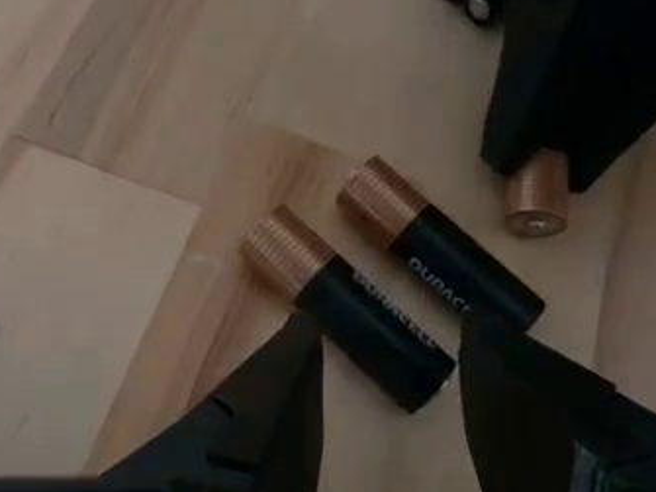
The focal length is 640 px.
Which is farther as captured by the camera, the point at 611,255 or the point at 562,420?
the point at 611,255

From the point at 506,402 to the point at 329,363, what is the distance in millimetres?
55

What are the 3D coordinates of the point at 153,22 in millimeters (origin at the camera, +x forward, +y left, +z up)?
(156, 43, 56)

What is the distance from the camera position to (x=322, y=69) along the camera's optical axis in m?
0.16

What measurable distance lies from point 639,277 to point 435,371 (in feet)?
0.20

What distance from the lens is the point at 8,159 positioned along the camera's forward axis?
0.14m

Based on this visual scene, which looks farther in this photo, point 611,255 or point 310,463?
point 611,255

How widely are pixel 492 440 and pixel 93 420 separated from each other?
0.247 ft

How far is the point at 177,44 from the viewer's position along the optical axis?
154 mm

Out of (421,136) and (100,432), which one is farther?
(421,136)

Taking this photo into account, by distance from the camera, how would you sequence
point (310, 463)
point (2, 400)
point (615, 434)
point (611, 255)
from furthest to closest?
point (611, 255) > point (2, 400) > point (310, 463) > point (615, 434)

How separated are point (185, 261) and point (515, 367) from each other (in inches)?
3.03

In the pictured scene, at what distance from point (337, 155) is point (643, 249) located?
3.04 inches

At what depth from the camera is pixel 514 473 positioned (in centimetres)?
8.0

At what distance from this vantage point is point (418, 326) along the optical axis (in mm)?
138

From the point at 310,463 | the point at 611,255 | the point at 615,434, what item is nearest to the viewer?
the point at 615,434

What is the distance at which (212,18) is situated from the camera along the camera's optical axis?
15.9cm

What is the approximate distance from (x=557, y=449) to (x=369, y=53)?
0.391 ft

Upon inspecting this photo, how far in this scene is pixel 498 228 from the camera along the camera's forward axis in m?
0.15

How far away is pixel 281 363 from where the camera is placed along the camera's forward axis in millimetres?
84

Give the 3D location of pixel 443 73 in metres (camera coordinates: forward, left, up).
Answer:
(0.163, -0.030, 0.045)

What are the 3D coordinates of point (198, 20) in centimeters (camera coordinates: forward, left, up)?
(15.8, 3.3, 5.7)

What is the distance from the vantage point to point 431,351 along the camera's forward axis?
12.6 cm
